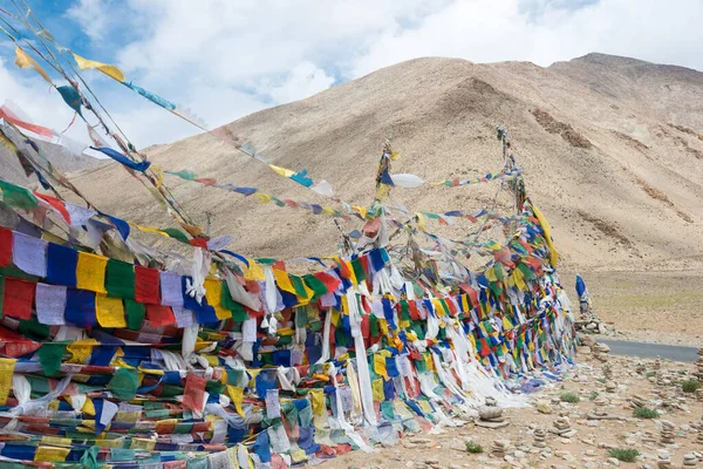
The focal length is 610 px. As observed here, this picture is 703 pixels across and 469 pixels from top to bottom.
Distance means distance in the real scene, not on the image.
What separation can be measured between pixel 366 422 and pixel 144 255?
111 inches

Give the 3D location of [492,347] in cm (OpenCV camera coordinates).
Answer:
(206, 165, 897)

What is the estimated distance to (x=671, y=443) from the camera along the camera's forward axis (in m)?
6.31

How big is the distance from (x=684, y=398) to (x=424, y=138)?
148 ft

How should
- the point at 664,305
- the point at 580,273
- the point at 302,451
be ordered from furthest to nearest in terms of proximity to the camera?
the point at 580,273 → the point at 664,305 → the point at 302,451

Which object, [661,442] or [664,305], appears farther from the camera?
[664,305]

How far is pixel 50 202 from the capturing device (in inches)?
165

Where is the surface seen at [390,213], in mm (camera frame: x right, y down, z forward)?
(495, -258, 7734)

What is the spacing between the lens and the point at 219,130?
5.09 metres

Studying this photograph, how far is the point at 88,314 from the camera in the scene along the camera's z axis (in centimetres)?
438

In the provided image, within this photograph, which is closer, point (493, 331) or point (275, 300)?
point (275, 300)

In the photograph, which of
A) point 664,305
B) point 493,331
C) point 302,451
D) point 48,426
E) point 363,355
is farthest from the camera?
point 664,305

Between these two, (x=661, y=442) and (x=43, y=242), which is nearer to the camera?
(x=43, y=242)

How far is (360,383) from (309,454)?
1.08 m

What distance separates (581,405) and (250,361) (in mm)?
4821

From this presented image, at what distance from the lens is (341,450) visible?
5723 millimetres

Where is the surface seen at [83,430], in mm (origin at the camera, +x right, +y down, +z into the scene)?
(-1845, 1353, 4230)

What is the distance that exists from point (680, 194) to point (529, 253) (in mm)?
54330

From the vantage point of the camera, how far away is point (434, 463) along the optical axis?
550cm

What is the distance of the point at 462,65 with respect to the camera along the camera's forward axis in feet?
238

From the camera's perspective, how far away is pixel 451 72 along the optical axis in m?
71.0

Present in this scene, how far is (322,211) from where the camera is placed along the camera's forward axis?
6613 mm

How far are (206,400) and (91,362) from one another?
0.97 m
